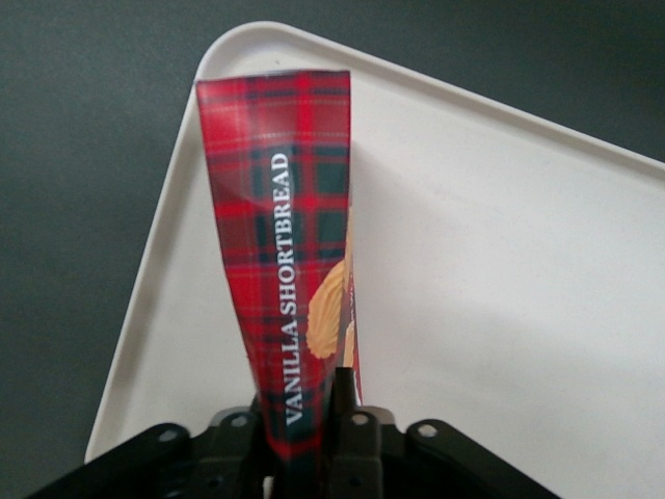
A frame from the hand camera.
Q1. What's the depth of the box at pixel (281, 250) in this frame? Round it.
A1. ~11 cm

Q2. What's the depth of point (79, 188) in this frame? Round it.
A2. ~20 cm

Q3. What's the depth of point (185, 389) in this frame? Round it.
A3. ~22 cm

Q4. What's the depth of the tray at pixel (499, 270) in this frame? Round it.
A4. ~22 cm

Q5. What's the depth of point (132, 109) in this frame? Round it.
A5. ~20 cm

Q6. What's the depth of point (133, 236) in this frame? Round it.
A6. ~21 cm

